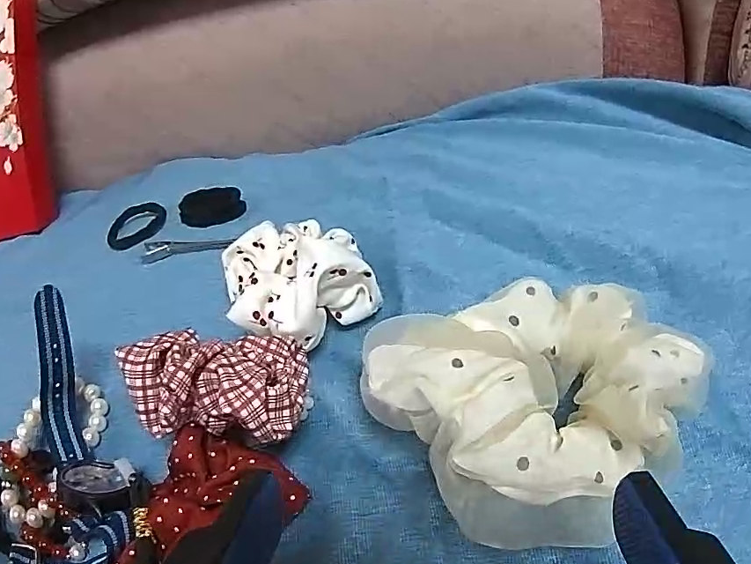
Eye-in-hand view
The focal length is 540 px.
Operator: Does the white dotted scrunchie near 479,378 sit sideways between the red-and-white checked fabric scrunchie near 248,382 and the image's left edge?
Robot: No
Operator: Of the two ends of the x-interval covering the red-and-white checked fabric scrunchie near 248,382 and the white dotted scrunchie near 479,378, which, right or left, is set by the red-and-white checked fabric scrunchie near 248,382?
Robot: Left
